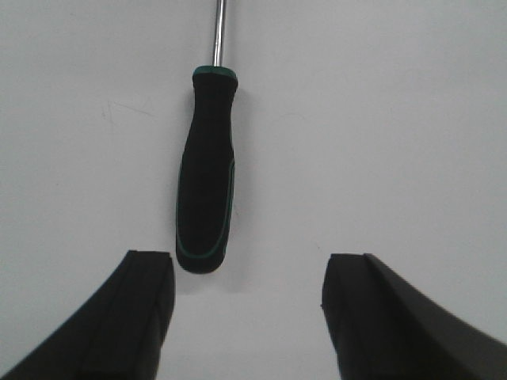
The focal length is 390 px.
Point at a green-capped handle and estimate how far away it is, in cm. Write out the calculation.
Location: (207, 170)
Endpoints: (198, 273), (215, 67)
Size in the image = √((215 - 198)² + (273 - 67)²) = 207 px
Physical size ≈ 11.4 cm
Depth = focal length × physical size / size in the image = 390 × 11.4 / 207 = 21.5 cm
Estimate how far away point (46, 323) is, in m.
0.218
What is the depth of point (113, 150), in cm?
22.5
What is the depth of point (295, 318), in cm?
21.9
